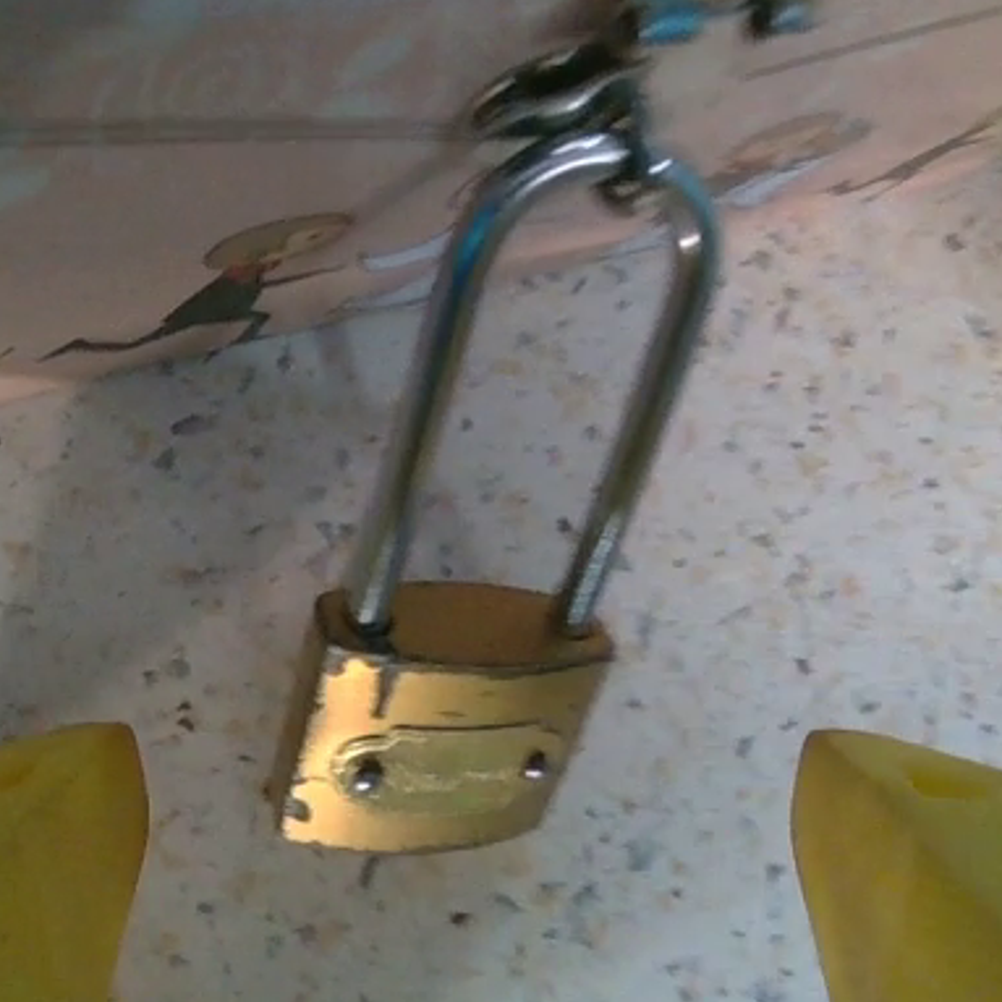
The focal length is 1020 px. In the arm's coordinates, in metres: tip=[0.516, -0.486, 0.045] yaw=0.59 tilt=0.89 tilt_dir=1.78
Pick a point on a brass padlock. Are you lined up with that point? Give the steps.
Brass padlock: pixel (440, 728)
Going straight down, the gripper lands at: (447, 782)
Error right in the image ~ -0.002 m
Error up in the image ~ 0.005 m
Image right, in the arm's axes = (cos(yaw), sin(yaw)) = (cos(0.59), sin(0.59)) = (0.831, 0.556)
Image up, in the arm's axes = (-sin(yaw), cos(yaw)) = (-0.556, 0.831)
Move = error right * image right + error up * image up = -0.002 * (0.831, 0.556) + 0.005 * (-0.556, 0.831) = (-0.004, 0.003) m
Target = tip + move = (0.516, -0.486) + (-0.004, 0.003) = (0.512, -0.483) m
Length of the move = sqrt((-0.004)**2 + 0.003**2) = 0.005 m
Lined up (within 0.02 m)? 0.005 < 0.02, so yes
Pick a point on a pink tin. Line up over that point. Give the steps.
Pink tin: pixel (11, 176)
Going straight down, the gripper lands at: (447, 782)
Error right in the image ~ -0.044 m
Error up in the image ~ 0.035 m
Image right, in the arm's axes = (cos(yaw), sin(yaw)) = (cos(0.59), sin(0.59)) = (0.831, 0.556)
Image up, in the arm's axes = (-sin(yaw), cos(yaw)) = (-0.556, 0.831)
Move = error right * image right + error up * image up = -0.044 * (0.831, 0.556) + 0.035 * (-0.556, 0.831) = (-0.056, 0.005) m
Target = tip + move = (0.516, -0.486) + (-0.056, 0.005) = (0.460, -0.481) m
Length of the move = sqrt((-0.056)**2 + 0.005**2) = 0.056 m
Lined up before moving (within 0.02 m)? 0.056 >= 0.02, so no
